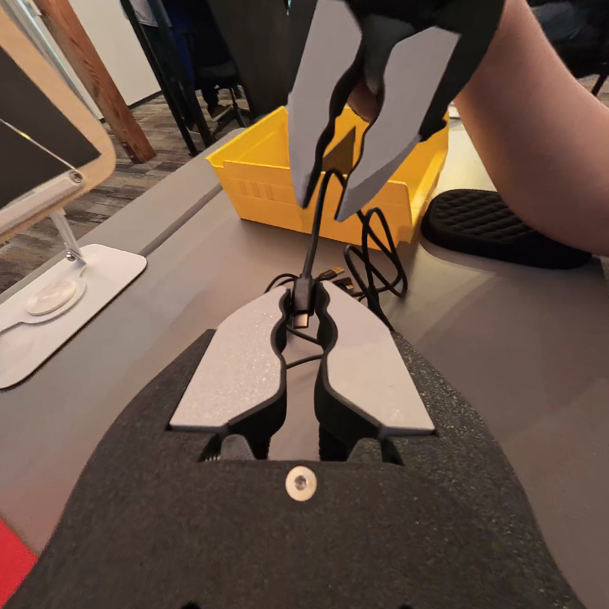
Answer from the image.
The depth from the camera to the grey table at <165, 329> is three hundred eleven millimetres.
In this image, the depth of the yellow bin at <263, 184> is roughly three hundred forty-seven millimetres.
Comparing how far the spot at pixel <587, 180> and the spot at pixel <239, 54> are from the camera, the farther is the spot at pixel <239, 54>.
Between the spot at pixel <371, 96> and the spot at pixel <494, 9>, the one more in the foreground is the spot at pixel <494, 9>.
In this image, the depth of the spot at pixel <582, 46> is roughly one thousand two hundred seventy-one millimetres.
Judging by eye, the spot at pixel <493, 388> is two hundred twenty-four millimetres from the camera.
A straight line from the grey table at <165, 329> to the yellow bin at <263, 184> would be two hundred twenty-seven millimetres long.
